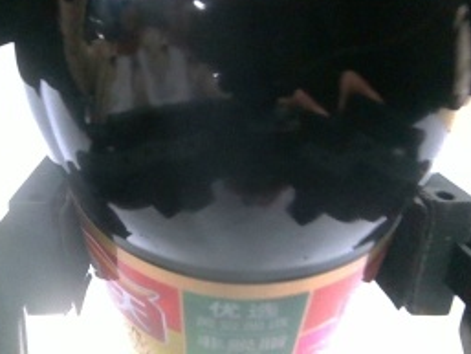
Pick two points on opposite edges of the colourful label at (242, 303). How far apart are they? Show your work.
True span ≈ 4.2 cm
Edges: (109, 286), (340, 316)
Span in pixels = √((340 - 109)² + (316 - 286)²) = 233 px
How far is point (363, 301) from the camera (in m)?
0.183
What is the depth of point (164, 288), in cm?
6.3
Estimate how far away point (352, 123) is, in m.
0.044
